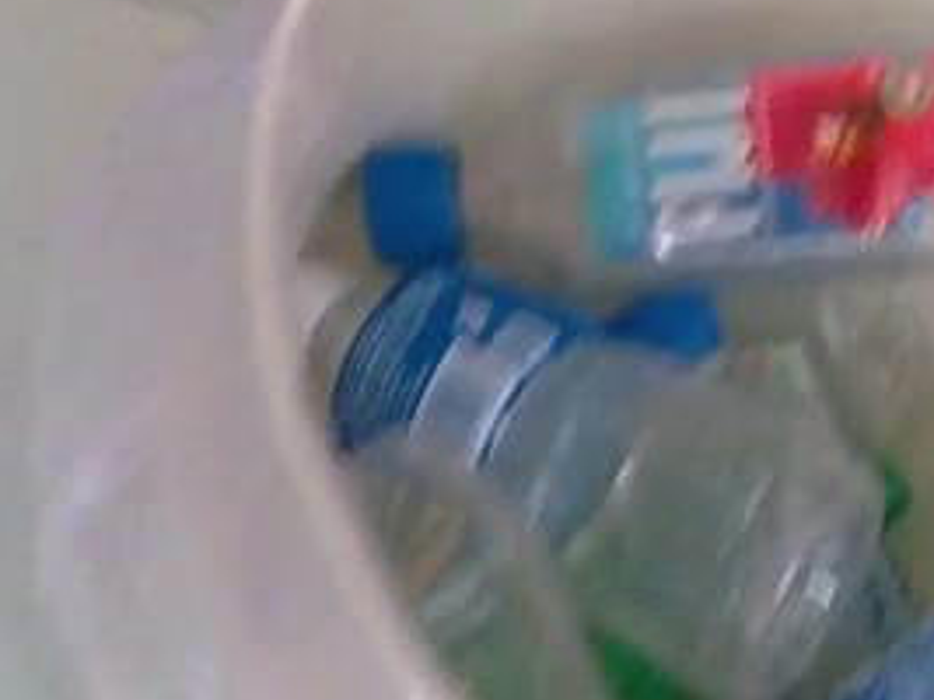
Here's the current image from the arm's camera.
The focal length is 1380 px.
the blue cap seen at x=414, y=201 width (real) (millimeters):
23
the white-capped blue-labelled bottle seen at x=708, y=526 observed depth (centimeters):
29.7
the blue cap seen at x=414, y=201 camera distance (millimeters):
336
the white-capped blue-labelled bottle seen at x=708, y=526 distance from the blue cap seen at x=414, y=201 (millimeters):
109
